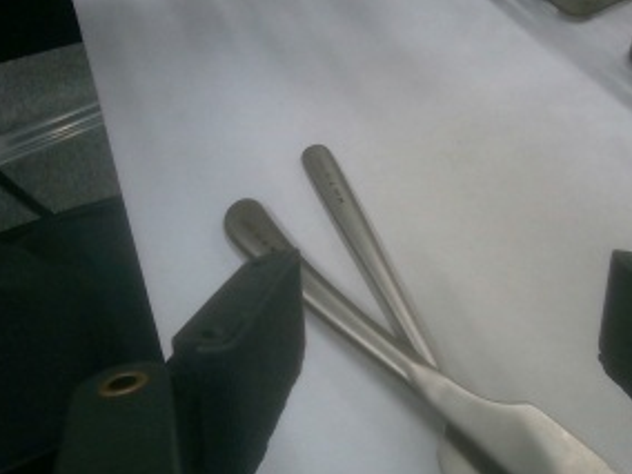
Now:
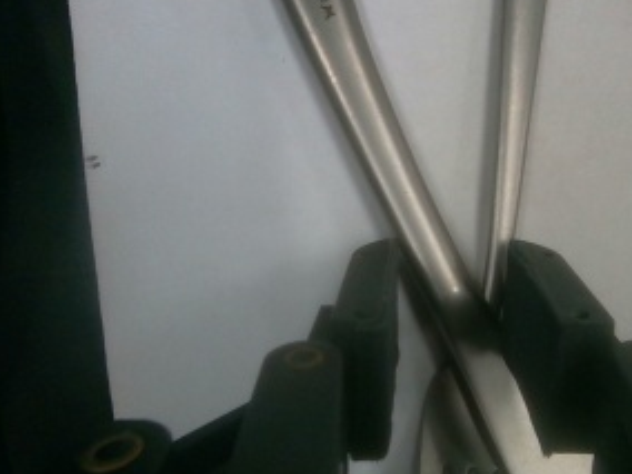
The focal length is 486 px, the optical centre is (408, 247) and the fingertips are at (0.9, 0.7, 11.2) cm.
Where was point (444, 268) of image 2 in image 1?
[405, 359]
